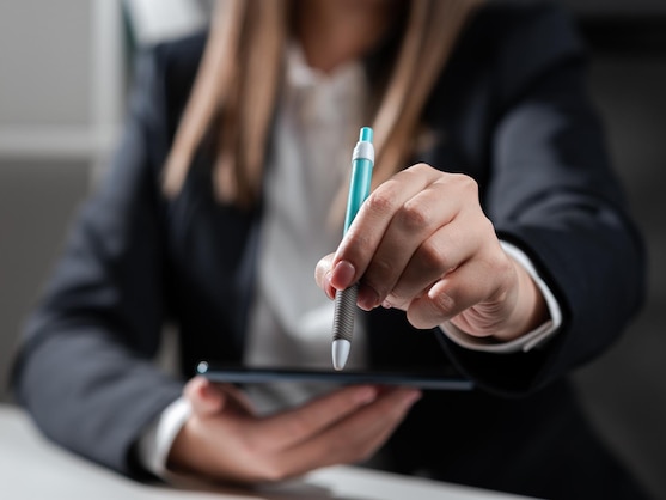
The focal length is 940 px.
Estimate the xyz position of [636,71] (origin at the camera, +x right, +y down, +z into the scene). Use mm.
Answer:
(312, -184, 967)

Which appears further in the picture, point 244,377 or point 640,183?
point 640,183

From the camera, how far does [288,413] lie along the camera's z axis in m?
0.54

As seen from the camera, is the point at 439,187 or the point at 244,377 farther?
the point at 244,377

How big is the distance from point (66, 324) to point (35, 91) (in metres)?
0.76

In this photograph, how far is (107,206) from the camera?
33.9 inches

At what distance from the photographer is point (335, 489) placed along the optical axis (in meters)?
0.56

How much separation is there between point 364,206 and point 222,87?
54 centimetres

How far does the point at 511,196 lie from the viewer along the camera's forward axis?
0.65 metres

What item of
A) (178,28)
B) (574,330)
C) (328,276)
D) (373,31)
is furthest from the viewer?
(178,28)

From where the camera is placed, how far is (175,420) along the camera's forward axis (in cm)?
59

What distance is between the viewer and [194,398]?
559 millimetres

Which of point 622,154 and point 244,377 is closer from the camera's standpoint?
point 244,377

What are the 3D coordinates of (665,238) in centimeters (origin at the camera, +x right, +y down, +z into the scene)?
(33, -1, 95)

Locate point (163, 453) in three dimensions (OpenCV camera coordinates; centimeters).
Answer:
(-11, 13, 59)

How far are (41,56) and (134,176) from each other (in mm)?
645

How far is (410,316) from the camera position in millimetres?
380

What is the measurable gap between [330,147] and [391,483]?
34 cm

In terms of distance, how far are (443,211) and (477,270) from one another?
36mm

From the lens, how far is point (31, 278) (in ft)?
4.65

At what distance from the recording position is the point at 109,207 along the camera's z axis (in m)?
0.86

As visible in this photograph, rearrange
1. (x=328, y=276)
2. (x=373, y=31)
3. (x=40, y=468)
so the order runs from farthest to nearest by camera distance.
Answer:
1. (x=373, y=31)
2. (x=40, y=468)
3. (x=328, y=276)

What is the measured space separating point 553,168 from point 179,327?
1.32 feet
